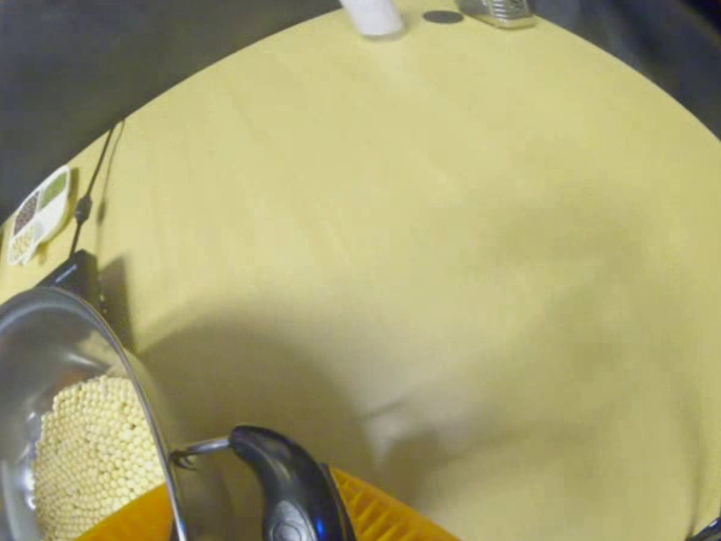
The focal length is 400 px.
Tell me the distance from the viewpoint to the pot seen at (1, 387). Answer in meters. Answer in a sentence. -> Relative to the camera, the pot seen at (1, 387) sits at a depth of 0.177 m.
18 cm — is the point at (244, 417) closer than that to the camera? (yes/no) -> no
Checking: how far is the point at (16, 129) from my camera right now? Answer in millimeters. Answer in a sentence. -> Measured from the camera, the point at (16, 129) is 381 mm away.
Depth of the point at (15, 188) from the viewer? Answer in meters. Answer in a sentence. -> Measured from the camera, the point at (15, 188) is 0.458 m away.
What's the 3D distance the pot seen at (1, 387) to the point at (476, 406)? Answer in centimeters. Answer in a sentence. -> Taking depth into account, the pot seen at (1, 387) and the point at (476, 406) are 33.6 cm apart.
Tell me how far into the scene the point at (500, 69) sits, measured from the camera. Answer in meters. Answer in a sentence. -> The distance from the camera to the point at (500, 69) is 0.354 m.
